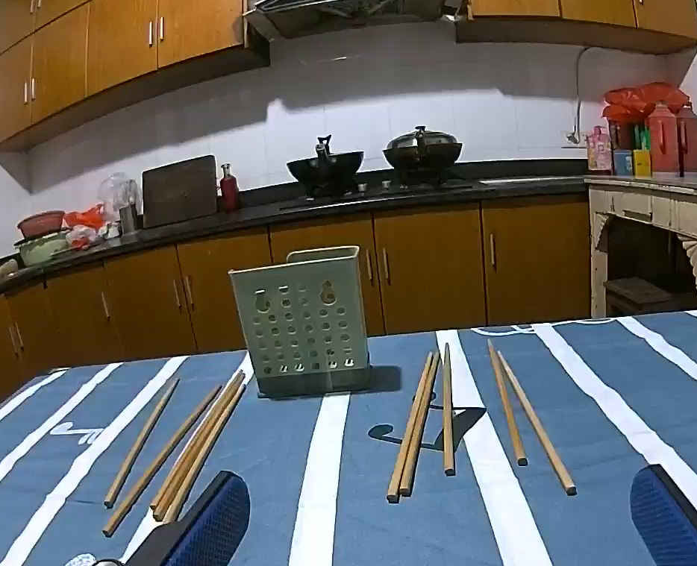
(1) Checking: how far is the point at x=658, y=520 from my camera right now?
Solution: 7.7cm.
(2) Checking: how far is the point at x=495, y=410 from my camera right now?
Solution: 39.0cm.
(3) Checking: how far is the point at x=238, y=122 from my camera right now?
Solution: 212.0cm.
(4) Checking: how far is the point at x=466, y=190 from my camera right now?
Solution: 156.3cm.
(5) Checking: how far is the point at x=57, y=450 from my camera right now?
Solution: 42.1cm.
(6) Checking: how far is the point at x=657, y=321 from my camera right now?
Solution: 54.0cm.
